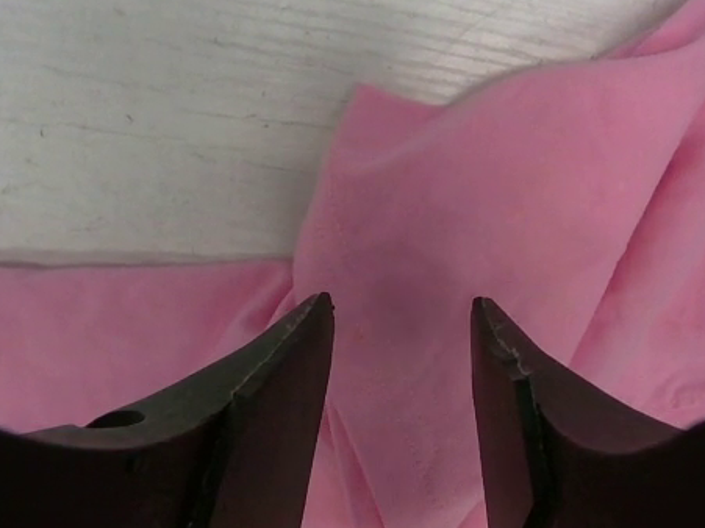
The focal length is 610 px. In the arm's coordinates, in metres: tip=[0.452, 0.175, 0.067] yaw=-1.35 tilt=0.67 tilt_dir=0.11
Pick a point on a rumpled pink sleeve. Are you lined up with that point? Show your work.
Rumpled pink sleeve: at (551, 219)
Spot straight below the gripper: (395, 280)
Error right in the picture ≈ 0.045 m
Error up in the picture ≈ 0.018 m
Picture right, in the arm's axes = (cos(yaw), sin(yaw)) = (cos(-1.35), sin(-1.35)) = (0.219, -0.976)
Picture up, in the arm's axes = (-sin(yaw), cos(yaw)) = (0.976, 0.219)
Move = error right * picture right + error up * picture up = 0.045 * (0.219, -0.976) + 0.018 * (0.976, 0.219) = (0.027, -0.040) m
Goal = tip + move = (0.452, 0.175) + (0.027, -0.040) = (0.479, 0.135) m
Length of the move = sqrt(0.027^2 + (-0.040)^2) = 0.048 m
Lined up (within 0.02 m)? 0.048 >= 0.02, so no
